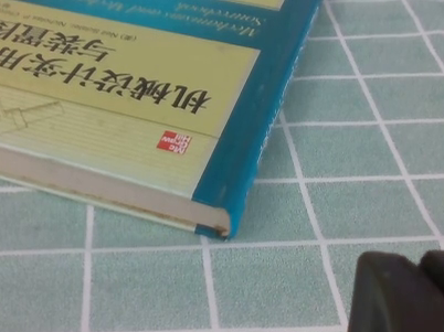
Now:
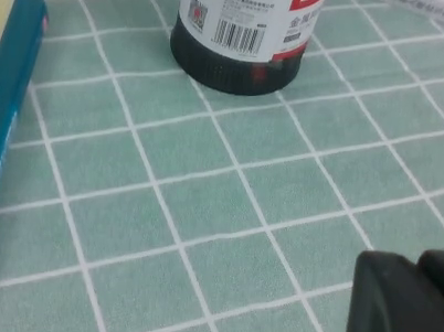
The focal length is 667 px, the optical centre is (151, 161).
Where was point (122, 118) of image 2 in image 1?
[412, 26]
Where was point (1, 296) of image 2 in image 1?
[306, 131]
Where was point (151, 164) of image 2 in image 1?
[443, 61]
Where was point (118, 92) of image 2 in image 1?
[408, 8]
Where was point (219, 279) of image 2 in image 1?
out of view
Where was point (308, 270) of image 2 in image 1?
out of view
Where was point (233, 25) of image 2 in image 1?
out of view
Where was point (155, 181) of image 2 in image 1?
out of view
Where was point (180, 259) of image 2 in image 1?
out of view
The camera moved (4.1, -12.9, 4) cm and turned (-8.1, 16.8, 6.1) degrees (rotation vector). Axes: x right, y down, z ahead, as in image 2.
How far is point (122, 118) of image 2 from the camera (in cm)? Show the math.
Same point in image 1: (412, 26)
Lens distortion: small
With the camera's turn undone = (412, 26) rotated by (8.1, -16.8, -6.1) degrees = (190, -80)
Disparity in y = -80 - 118 = -198 px
Pixels from centre = -80 - 161 = -241 px
Depth = (focal length * move down - pixels from centre * move ahead) / disparity = (667 * (-12.9) - (-241) * 4) / (-198) = (-8604.3 - (-964)) / (-198) = -7640.3 / (-198) = 38.6 cm
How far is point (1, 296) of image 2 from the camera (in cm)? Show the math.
Same point in image 1: (306, 131)
Lens distortion: small
With the camera's turn undone = (306, 131) rotated by (8.1, -16.8, -6.1) degrees = (100, 31)
Disparity in y = 31 - 296 = -265 px
Pixels from centre = 31 - 161 = -130 px
Depth = (focal length * move down - pixels from centre * move ahead) / disparity = (667 * (-12.9) - (-130) * 4) / (-265) = (-8604.3 - (-520)) / (-265) = -8084.3 / (-265) = 30.5 cm
